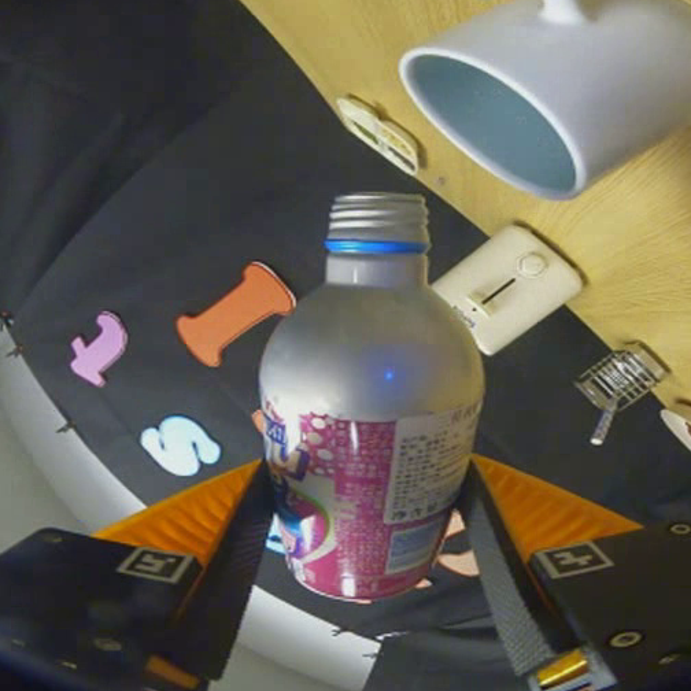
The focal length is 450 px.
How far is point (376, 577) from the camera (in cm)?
11.7
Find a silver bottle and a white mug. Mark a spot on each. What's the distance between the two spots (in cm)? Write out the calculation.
Silver bottle: pixel (373, 380), depth ≈ 10.1 cm
White mug: pixel (555, 85), depth ≈ 8.2 cm
Difference across the image ≈ 8.7 cm
Depth difference = 10.1 − 8.2 = 1.9 cm
Straight-line distance = √(difference across the image² + depth difference²) = √(8.7² + 1.9²) = 8.9 cm
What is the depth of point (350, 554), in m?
0.113
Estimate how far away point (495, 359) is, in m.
0.852
